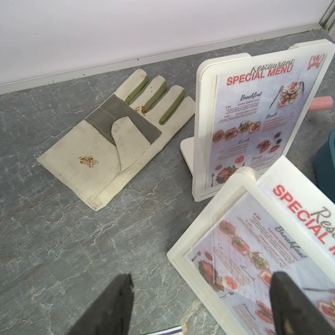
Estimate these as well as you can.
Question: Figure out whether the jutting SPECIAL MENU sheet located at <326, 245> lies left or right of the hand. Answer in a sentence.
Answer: Relative to the gripper, the jutting SPECIAL MENU sheet located at <326, 245> is on the right.

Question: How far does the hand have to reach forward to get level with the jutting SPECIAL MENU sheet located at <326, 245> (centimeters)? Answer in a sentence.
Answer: The along-axis distance from the fingertips to the jutting SPECIAL MENU sheet located at <326, 245> works out to 3.9cm.

